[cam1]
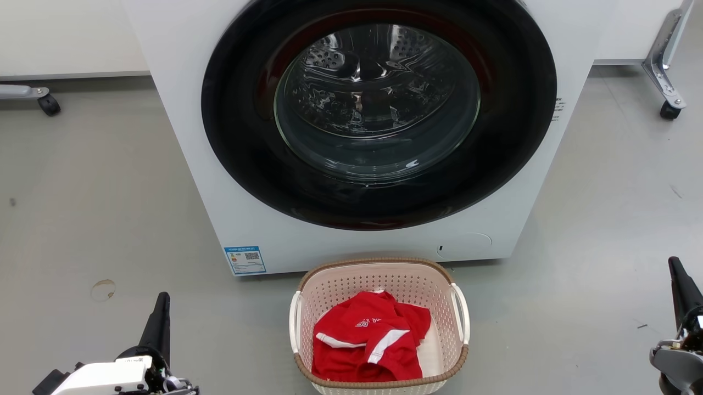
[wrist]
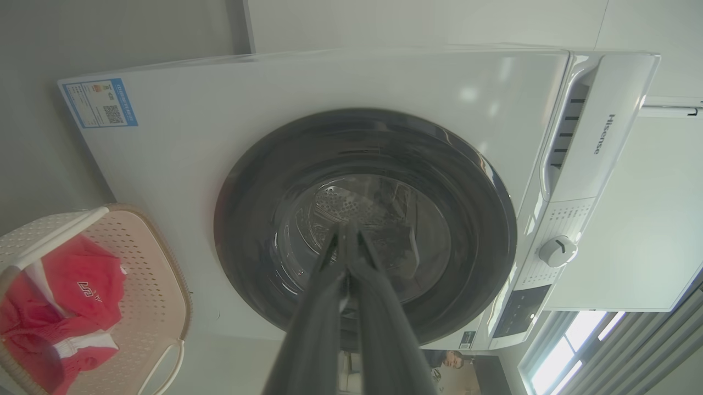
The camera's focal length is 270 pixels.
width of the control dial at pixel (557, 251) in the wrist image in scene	55 millimeters
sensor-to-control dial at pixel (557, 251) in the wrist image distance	452 millimeters
